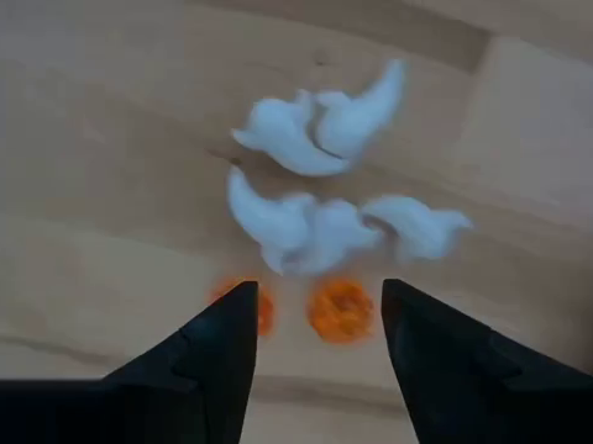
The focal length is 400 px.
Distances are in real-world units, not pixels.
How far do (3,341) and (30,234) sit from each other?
0.142 feet

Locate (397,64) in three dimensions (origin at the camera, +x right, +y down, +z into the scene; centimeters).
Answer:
(3.1, -4.8, 12.4)

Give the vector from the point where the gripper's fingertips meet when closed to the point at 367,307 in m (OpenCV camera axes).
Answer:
(0.017, 0.011, 0.033)

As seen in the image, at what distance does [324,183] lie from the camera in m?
0.133

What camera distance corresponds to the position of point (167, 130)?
0.123m

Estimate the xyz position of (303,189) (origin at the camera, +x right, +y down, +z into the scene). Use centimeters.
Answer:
(0.2, -1.1, 13.3)

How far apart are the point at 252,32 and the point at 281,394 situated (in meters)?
0.130

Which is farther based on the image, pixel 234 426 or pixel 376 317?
pixel 376 317

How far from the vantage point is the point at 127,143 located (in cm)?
12.3

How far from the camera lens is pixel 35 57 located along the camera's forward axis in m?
0.113

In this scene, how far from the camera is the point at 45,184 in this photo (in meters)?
0.124

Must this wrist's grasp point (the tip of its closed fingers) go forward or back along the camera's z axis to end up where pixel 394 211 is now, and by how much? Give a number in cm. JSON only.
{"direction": "forward", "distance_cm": 2.2}

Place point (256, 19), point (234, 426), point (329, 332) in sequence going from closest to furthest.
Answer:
point (234, 426)
point (256, 19)
point (329, 332)

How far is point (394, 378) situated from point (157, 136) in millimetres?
126

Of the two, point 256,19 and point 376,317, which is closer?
point 256,19

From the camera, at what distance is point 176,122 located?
0.123 metres

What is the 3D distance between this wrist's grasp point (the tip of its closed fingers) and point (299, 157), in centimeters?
4.4

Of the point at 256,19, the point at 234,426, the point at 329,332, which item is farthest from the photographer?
the point at 329,332

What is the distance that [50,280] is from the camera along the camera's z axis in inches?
5.26

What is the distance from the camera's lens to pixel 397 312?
0.095 metres

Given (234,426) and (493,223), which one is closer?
(234,426)

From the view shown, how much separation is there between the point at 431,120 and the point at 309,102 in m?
0.040

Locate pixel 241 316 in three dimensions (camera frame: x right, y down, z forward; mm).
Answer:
(-11, 19, 81)

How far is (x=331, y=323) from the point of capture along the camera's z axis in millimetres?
140

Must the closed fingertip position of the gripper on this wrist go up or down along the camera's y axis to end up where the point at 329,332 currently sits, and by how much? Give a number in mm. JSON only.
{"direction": "down", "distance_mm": 20}

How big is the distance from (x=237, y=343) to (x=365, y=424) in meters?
0.115
